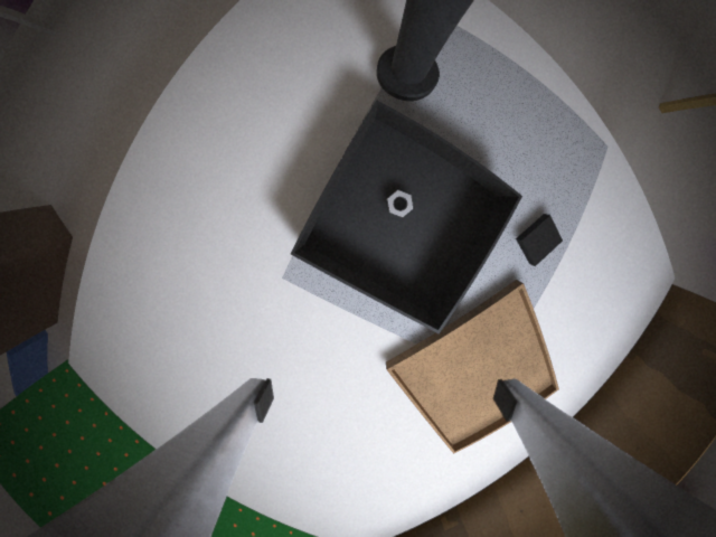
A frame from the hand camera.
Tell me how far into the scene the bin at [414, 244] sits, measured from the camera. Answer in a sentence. Looking through the camera, the bin at [414, 244] is about 40.8cm away.
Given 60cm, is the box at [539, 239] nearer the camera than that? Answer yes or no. Yes.
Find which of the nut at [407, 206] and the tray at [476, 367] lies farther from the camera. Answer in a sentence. In this photo, of the nut at [407, 206] and the tray at [476, 367], the more distant one is the tray.
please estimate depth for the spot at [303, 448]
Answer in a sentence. The camera sees the spot at [303, 448] at a depth of 51.5cm.
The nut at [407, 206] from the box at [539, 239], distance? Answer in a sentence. The Euclidean distance from the nut at [407, 206] to the box at [539, 239] measures 21.9cm.
